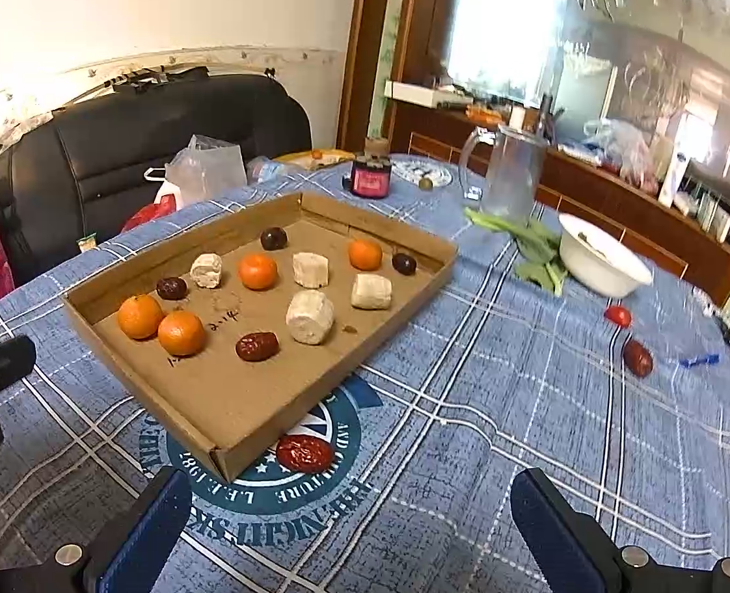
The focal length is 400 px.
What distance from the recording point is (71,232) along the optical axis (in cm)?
87.4

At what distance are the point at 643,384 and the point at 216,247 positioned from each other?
449 millimetres

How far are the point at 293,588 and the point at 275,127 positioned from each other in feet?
4.69

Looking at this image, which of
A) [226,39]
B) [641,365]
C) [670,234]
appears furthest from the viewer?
[226,39]

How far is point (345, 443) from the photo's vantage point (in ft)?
0.74

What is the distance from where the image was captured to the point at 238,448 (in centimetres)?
18.1

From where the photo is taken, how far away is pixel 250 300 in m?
0.33

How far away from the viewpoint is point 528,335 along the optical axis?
1.148 feet

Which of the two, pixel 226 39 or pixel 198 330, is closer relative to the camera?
pixel 198 330

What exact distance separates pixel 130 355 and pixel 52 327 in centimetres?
9.2

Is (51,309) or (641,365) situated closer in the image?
(51,309)

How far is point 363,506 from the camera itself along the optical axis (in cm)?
19.3

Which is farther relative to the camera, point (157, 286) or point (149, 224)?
point (149, 224)

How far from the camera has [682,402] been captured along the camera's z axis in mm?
305

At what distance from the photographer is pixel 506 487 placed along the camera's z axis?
214mm

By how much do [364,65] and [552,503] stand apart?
5.547 feet

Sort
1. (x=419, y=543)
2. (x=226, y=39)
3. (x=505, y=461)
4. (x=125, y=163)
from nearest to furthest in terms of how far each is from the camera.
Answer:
(x=419, y=543) < (x=505, y=461) < (x=125, y=163) < (x=226, y=39)

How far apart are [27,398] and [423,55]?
1.52m

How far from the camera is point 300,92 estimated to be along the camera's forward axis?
1563 mm

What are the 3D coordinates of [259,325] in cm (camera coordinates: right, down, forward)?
(-8.2, 2.1, 30.1)

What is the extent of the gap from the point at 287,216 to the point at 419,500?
0.35 meters

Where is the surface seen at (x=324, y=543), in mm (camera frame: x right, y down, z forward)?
(-20, 123, 172)

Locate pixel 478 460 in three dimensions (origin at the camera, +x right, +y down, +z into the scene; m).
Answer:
(0.072, 0.101, 0.228)
